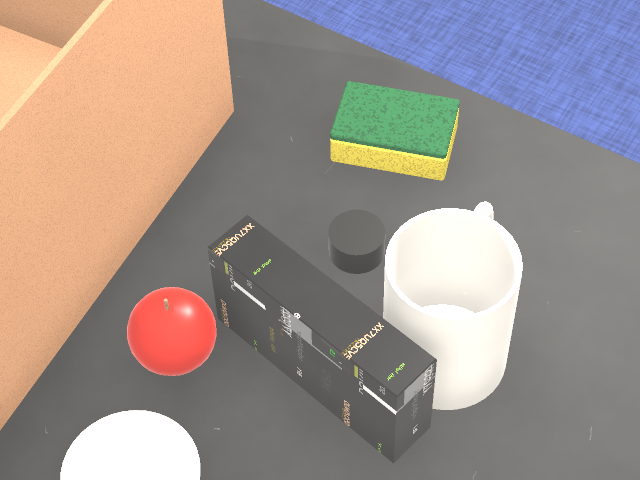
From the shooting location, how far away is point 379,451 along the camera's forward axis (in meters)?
0.88

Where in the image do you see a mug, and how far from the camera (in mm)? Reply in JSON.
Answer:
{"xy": [455, 283], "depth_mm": 917}

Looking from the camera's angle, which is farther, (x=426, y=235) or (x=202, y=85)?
(x=202, y=85)

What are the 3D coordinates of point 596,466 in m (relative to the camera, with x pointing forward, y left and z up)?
(0.867, -0.180, -0.147)

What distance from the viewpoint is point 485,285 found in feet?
2.96

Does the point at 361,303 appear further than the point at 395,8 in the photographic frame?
No

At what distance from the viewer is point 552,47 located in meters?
2.38

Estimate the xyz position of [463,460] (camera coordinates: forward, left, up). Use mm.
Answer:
(871, -94, -144)

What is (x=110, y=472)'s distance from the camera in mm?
867

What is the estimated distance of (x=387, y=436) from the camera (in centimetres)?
84.9

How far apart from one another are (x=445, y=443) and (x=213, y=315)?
17.7 cm

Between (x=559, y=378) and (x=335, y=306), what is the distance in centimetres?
17.5

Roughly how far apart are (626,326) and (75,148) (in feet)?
1.30

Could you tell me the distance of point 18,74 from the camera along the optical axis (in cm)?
108.2

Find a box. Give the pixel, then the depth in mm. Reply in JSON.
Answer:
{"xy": [323, 337], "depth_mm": 827}

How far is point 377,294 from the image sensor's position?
951 millimetres

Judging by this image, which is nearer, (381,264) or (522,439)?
(522,439)

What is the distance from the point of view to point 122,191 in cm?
92.8

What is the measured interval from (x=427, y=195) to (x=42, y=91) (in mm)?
333
